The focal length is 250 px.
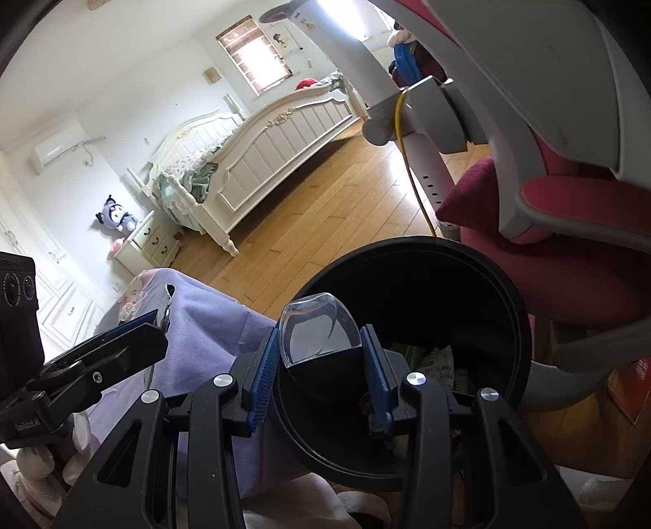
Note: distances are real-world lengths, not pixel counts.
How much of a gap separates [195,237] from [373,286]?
8.772 ft

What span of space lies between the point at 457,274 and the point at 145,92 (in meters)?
4.151

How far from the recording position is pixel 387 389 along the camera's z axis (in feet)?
0.245

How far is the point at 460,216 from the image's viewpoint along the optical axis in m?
0.299

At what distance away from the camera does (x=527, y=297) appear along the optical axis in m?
0.211

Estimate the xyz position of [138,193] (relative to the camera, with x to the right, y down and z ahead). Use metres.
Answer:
(-2.416, -1.058, 2.579)

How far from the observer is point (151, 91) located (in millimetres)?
2253

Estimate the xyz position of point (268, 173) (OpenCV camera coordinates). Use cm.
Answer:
(-36.4, -71.6, 168.6)

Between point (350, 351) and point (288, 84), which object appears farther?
point (288, 84)

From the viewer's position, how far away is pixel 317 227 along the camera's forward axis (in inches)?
52.27

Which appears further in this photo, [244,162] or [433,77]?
[244,162]

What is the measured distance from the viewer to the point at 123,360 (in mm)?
77

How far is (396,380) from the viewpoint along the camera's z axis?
0.258 feet

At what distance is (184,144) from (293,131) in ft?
6.825

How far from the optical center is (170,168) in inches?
104.14

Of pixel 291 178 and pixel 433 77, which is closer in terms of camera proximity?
pixel 433 77

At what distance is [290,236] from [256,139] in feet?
2.582

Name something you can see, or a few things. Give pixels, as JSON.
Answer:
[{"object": "clear plastic shell", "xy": [319, 331]}]
